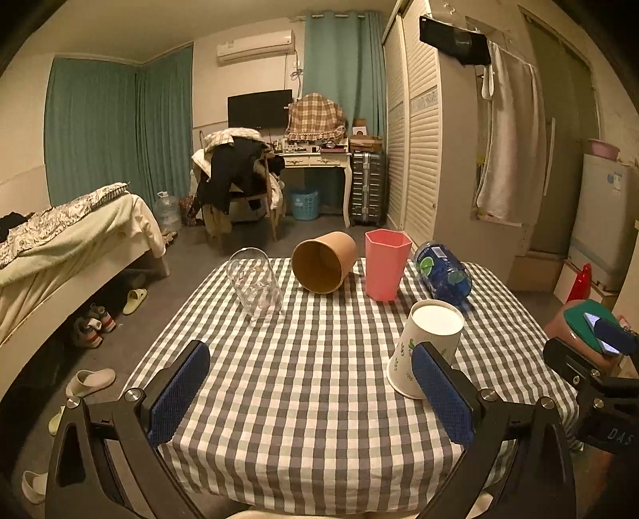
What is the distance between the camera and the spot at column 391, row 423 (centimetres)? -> 18.2 cm
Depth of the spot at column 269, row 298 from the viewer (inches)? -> 13.0 in
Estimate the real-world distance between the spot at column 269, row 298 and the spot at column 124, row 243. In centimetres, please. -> 120.9 cm
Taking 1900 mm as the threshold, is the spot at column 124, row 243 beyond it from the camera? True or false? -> false
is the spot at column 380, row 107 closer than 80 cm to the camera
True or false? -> false
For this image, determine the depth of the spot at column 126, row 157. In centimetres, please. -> 228.7 cm
